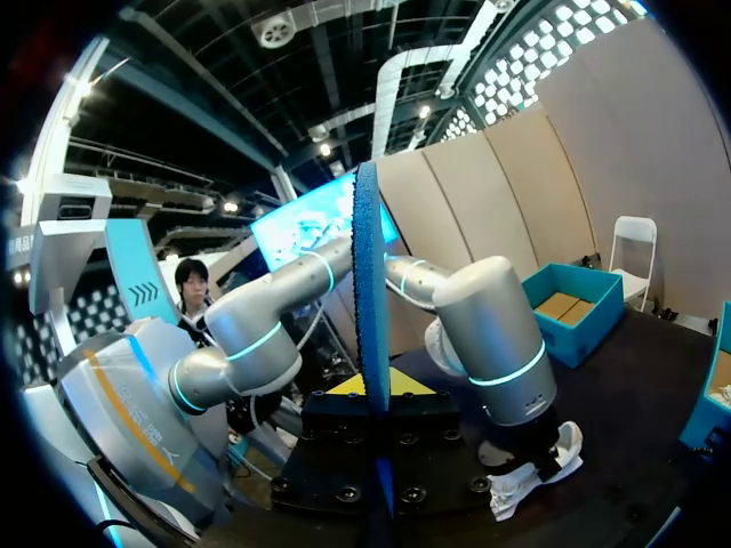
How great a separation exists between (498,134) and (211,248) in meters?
7.00

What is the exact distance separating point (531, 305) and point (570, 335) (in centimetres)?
39.0

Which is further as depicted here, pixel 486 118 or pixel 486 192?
pixel 486 118

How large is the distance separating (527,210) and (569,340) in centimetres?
232.7

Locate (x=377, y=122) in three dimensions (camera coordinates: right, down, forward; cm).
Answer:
(-9.9, -351.4, 451.9)

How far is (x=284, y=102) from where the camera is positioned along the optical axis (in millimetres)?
3283

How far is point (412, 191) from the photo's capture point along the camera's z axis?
2062mm

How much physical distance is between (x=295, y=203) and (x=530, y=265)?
2553mm

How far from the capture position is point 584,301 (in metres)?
0.66

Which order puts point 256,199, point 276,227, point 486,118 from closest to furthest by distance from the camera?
point 276,227 < point 486,118 < point 256,199

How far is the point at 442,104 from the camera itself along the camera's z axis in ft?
14.70

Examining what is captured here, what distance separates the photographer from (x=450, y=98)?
4381 millimetres

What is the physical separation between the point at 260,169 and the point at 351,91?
268.1 centimetres

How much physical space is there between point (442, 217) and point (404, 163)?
2.050ft

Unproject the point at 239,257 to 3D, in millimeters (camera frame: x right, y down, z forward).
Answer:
(-1504, -247, 2213)

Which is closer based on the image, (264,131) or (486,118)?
(264,131)

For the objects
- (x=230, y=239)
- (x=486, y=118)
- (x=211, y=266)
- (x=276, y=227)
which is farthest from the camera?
(x=230, y=239)

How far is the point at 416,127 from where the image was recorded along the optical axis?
17.542 feet

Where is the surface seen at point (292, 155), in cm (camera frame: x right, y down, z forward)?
(-209.2, -294.1, 483.9)

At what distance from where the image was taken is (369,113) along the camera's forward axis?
431.3 cm

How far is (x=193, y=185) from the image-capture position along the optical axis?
145.87 inches

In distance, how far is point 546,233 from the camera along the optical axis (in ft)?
7.33

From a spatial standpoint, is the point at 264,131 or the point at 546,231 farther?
the point at 264,131
